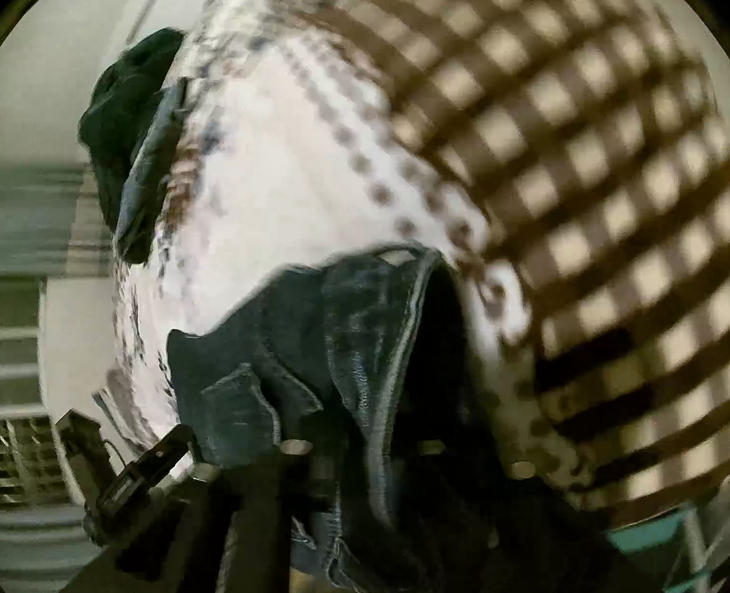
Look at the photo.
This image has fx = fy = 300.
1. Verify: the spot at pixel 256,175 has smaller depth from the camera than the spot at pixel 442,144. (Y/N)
N
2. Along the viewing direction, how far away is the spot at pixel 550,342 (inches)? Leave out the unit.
4.9
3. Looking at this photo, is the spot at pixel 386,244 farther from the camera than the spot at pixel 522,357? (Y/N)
Y
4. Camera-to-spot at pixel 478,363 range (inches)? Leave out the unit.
5.9
